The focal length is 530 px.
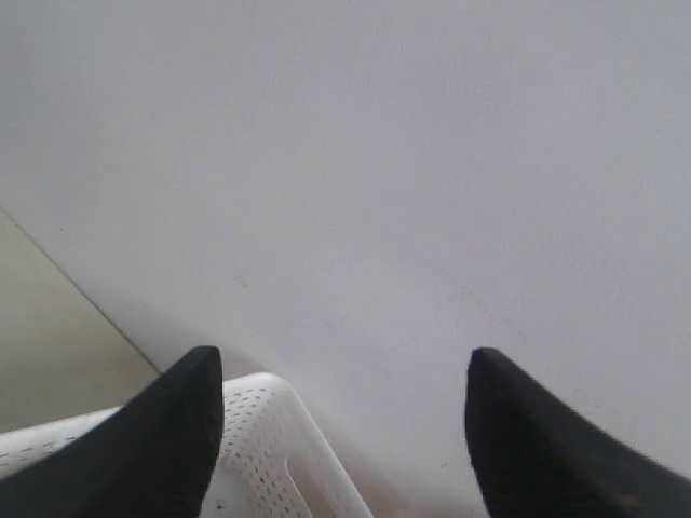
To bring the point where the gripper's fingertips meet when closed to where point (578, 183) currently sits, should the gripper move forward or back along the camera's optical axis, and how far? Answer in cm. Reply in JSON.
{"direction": "forward", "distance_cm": 12.4}

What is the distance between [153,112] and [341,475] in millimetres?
266

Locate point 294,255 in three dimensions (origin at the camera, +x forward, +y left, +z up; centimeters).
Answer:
(33.5, 3.1, -1.1)

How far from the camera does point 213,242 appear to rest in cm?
36.6

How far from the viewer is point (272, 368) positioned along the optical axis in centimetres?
36.5

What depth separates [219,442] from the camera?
4.56 inches

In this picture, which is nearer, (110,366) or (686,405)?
(686,405)

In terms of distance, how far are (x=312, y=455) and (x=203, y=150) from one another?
0.685ft

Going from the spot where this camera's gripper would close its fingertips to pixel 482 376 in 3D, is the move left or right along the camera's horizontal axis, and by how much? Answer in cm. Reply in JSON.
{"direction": "right", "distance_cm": 2.7}

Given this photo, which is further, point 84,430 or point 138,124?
point 138,124

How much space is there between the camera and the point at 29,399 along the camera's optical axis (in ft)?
1.192

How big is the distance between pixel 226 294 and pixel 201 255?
0.107ft

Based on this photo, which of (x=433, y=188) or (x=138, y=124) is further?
(x=138, y=124)

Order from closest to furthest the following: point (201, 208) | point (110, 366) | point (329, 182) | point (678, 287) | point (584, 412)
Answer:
point (678, 287) → point (584, 412) → point (329, 182) → point (201, 208) → point (110, 366)

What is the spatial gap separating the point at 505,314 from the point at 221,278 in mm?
193

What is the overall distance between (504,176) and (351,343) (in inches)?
5.47

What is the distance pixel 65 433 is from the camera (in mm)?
276

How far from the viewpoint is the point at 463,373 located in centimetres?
29.6

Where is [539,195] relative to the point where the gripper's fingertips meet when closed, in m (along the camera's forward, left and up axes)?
(0.134, -0.092, 0.054)

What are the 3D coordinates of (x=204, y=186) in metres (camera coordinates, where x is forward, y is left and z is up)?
(0.358, 0.093, 0.035)

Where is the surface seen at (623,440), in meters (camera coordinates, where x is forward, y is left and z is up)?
(0.263, -0.137, -0.099)

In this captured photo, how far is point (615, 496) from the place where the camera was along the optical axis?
6.5cm

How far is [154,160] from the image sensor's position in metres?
0.375

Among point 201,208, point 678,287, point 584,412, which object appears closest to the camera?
point 678,287

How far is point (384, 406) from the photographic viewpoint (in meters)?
0.327

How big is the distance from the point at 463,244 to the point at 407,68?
95 millimetres

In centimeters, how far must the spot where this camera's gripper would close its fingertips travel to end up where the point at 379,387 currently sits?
21.5
